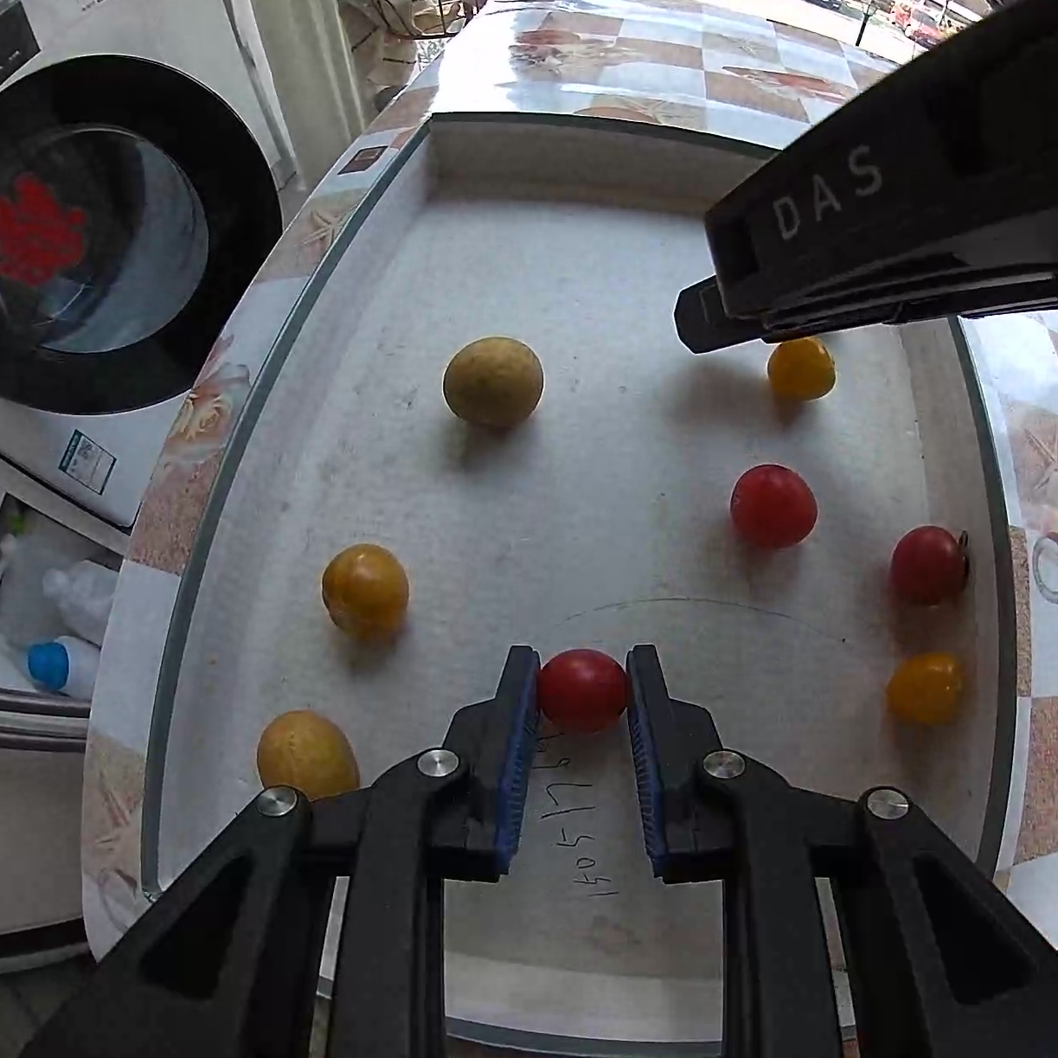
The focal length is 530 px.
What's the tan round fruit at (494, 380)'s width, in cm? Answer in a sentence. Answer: The width of the tan round fruit at (494, 380) is 2.6 centimeters.
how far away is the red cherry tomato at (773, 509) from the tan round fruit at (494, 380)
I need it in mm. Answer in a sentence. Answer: The direct distance between the tan round fruit at (494, 380) and the red cherry tomato at (773, 509) works out to 78 millimeters.
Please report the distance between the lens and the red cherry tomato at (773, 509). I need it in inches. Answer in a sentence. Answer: The z-distance from the camera to the red cherry tomato at (773, 509) is 5.0 inches.
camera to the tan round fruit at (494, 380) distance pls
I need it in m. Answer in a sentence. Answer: The camera is separated from the tan round fruit at (494, 380) by 0.134 meters.
